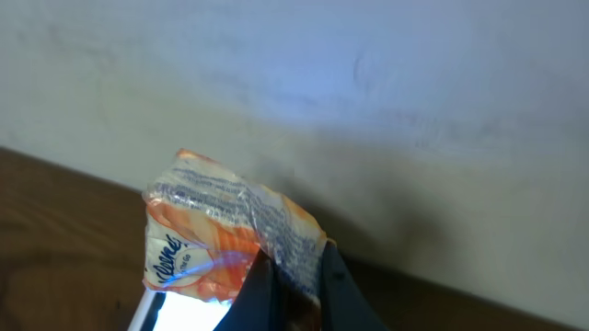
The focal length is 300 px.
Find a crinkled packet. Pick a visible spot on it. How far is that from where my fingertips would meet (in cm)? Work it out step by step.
Where the fingertips would meet: pixel (291, 273), depth ≈ 9.5 cm
Crinkled packet: pixel (219, 217), depth ≈ 8.2 cm
Forward = object depth − fingertip depth = 8.2 − 9.5 = -1.3 cm
Right of the fingertips ≈ -2.0 cm
Down from the fingertips ≈ -2.0 cm
Straight-line distance = √(forward² + right² + down²) = √((-1.3)² + (-2.0)² + (-2.0)²) = 3.1 cm
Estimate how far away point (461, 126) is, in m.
0.14
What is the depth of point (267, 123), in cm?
17.7
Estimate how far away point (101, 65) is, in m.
0.19
